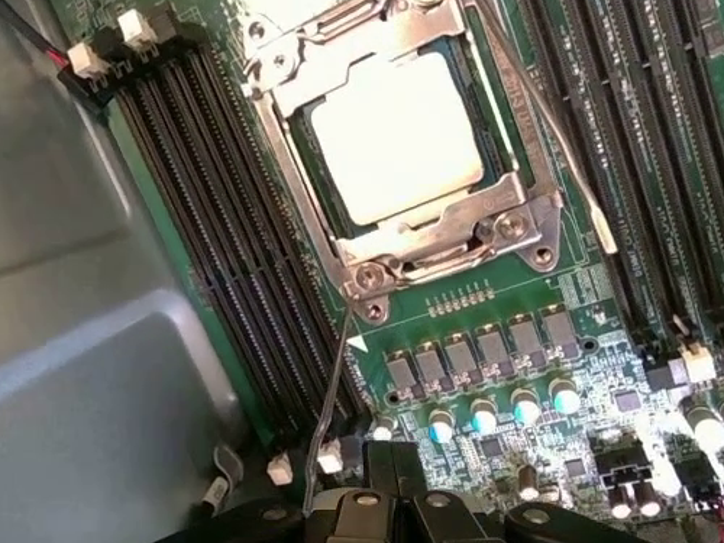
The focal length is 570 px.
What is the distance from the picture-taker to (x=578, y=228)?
0.557ft

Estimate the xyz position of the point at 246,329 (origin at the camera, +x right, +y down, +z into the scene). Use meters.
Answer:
(-0.042, 0.021, 0.204)

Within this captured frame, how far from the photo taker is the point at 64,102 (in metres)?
0.185

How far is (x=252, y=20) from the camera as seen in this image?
17.6cm

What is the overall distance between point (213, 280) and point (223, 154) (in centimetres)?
4.3

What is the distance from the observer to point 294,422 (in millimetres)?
208

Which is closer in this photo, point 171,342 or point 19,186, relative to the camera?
point 19,186

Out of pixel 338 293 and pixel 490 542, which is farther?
pixel 338 293

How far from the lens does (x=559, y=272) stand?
17.5 centimetres

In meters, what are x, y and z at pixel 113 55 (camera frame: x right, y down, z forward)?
(-0.075, -0.065, 0.172)

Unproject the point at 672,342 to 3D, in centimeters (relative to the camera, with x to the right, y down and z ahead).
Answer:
(8.9, 2.0, 16.3)

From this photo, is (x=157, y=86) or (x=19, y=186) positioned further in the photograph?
(x=157, y=86)

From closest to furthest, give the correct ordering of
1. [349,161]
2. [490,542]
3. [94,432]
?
[490,542] < [94,432] < [349,161]

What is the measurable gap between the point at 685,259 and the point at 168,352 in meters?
0.164

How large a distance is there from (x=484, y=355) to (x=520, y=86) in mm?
80

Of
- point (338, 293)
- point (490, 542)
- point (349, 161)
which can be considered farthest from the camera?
point (338, 293)

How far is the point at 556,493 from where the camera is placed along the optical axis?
0.190 metres

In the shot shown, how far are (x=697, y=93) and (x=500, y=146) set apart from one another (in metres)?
0.051

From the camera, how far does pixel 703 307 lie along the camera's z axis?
16.3 cm

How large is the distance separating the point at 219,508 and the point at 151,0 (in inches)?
6.59

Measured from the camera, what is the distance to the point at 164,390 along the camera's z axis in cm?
18.6

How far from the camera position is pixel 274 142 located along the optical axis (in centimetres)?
18.3

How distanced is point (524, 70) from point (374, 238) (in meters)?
0.063
